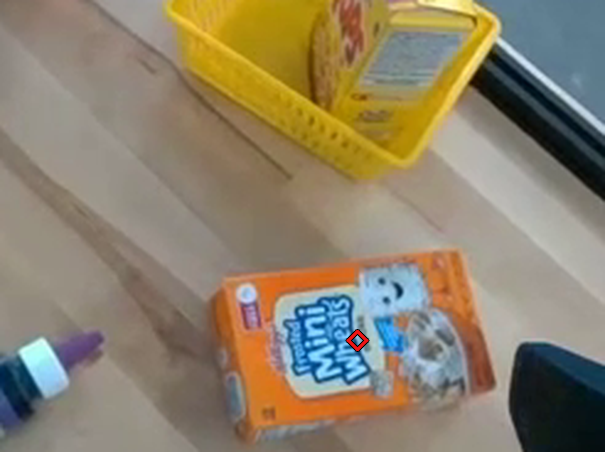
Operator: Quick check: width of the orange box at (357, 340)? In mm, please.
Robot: 73 millimetres
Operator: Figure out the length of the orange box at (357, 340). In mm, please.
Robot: 127 millimetres
